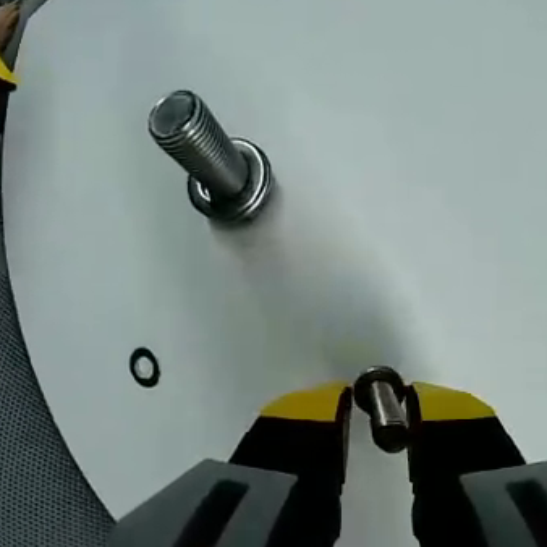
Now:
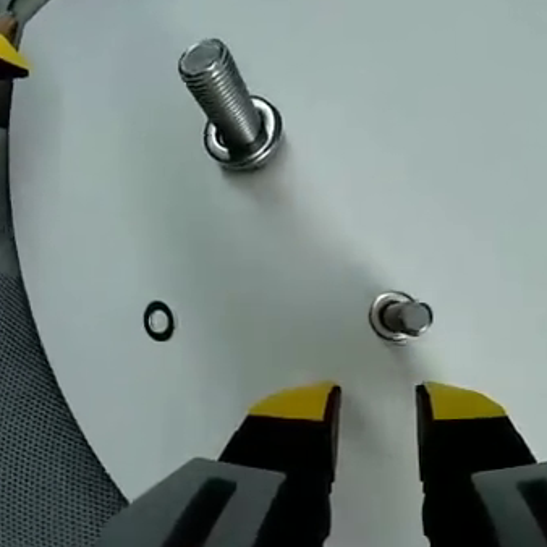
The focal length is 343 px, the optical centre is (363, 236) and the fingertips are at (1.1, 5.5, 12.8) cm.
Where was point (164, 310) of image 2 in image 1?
[149, 357]
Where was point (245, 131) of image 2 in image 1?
[230, 183]
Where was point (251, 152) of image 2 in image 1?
[239, 204]
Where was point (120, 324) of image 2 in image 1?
[107, 363]
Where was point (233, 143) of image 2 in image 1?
[219, 194]
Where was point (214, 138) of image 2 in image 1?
[198, 189]
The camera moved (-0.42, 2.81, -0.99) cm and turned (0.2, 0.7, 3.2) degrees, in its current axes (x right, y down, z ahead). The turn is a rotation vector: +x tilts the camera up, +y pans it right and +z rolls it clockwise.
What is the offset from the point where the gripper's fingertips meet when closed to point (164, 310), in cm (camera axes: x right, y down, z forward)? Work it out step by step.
Match in image 1: (149, 357)
Lens distortion: too large to triangulate
Depth ≈ 14.1 cm
Right of the camera ≈ -9.5 cm
Down from the camera ≈ 3.5 cm
Offset = (right, down, depth) − fingertips = (-9.5, 3.5, 14.1) − (1.1, 5.5, 12.8) = (-10.6, -2.0, 1.3) cm
Would closing now pinch that exact spot? no
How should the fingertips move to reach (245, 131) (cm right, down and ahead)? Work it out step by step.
Match in image 1: (230, 183)
Lens distortion: too large to triangulate
Depth ≈ 13.8 cm
Right of the camera ≈ -5.1 cm
Down from the camera ≈ -4.6 cm
Offset = (right, down, depth) − fingertips = (-5.1, -4.6, 13.8) − (1.1, 5.5, 12.8) = (-6.2, -10.1, 1.0) cm
Would closing now pinch that exact spot? no
